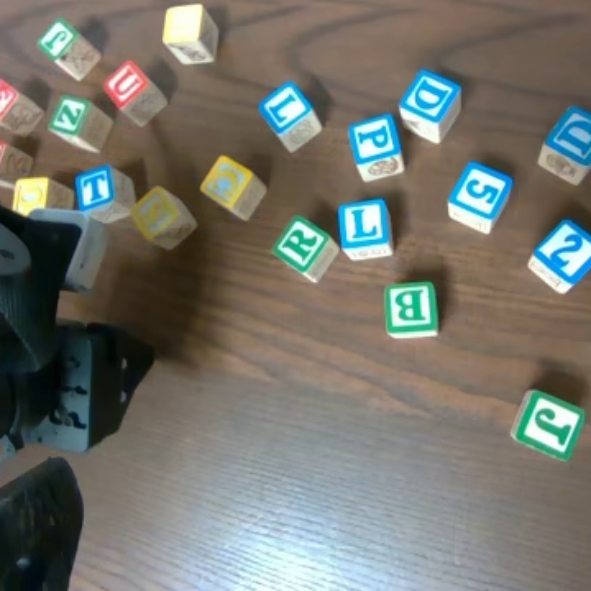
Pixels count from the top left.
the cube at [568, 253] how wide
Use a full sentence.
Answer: To grasp the cube at [568, 253], the gripper must open about 0.037m.
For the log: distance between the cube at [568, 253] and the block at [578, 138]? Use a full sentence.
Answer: In the real scene, the cube at [568, 253] and the block at [578, 138] are separated by 0.071m, point to point.
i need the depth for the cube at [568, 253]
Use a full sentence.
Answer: The cube at [568, 253] lies at roughly 0.307m from the camera.
